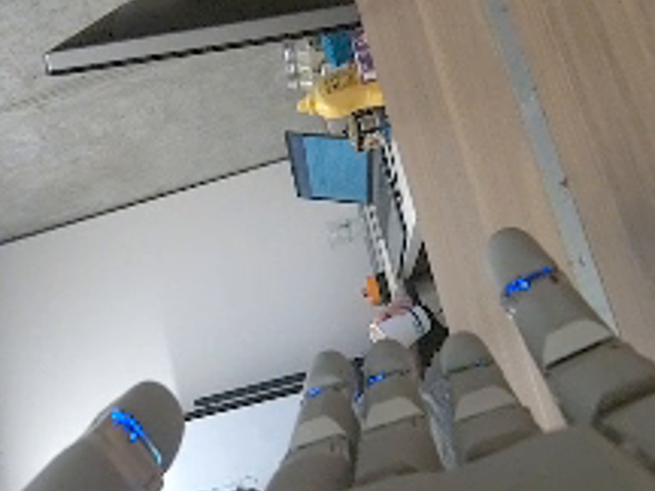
> What is the distance between the camera and the surface at column 134, row 262?
1) 7.9ft 2) 11.6ft
1
> what depth is the surface at column 34, row 334 at
1) 7.6ft 2) 3.7ft
1
> How far into the scene is the surface at column 347, row 301, counting from the camera?
1) 1.9ft 2) 3.8ft 3) 7.8ft 4) 0.9ft
3
> the surface at column 513, row 140 vs the surface at column 465, row 204, which is further away
1) the surface at column 465, row 204 2) the surface at column 513, row 140
1
> I'd like to know the distance between the surface at column 134, row 262 and the surface at column 601, row 240.
1) 15.6ft 2) 7.6ft
2
> How far do you reckon the surface at column 171, row 286 is from the surface at column 347, row 301?
1) 1.1ft 2) 2.1ft
2
> Camera-wise, the surface at column 171, row 286 or the surface at column 601, row 240, which is closer?
1) the surface at column 601, row 240 2) the surface at column 171, row 286
1
